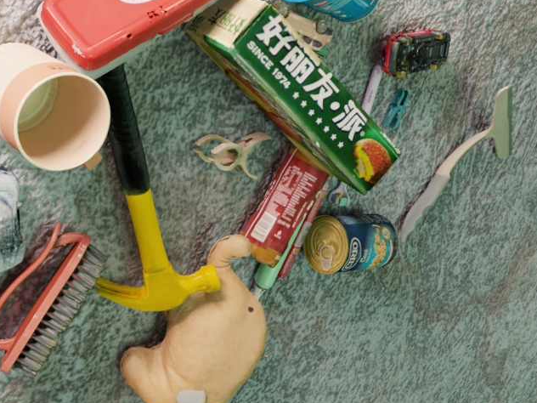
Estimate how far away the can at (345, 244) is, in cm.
103.0
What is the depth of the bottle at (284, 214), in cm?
93.2
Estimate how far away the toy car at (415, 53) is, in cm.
98.9
